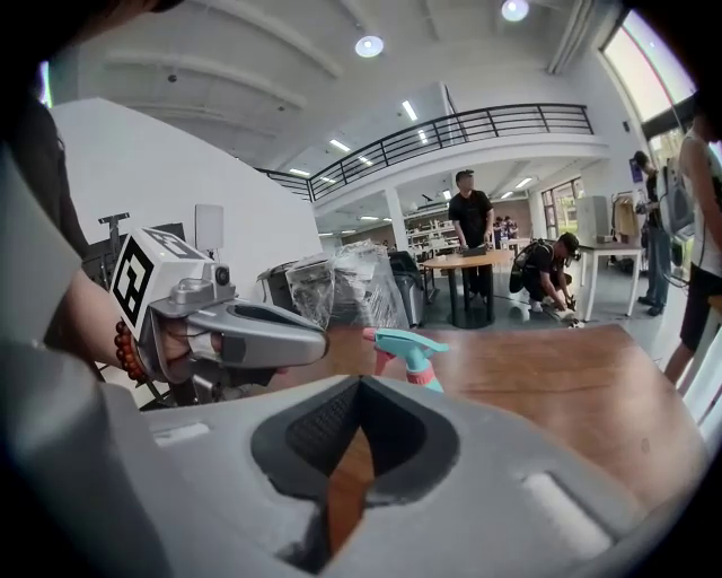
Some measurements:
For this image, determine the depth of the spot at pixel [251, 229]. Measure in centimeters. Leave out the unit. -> 169.4
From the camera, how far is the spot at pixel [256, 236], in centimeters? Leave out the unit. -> 175.6
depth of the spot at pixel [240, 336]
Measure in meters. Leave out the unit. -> 0.091
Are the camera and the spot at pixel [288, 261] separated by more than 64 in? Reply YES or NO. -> YES
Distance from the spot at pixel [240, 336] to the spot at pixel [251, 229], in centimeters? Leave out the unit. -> 212.5
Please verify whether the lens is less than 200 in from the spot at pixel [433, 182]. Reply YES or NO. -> YES
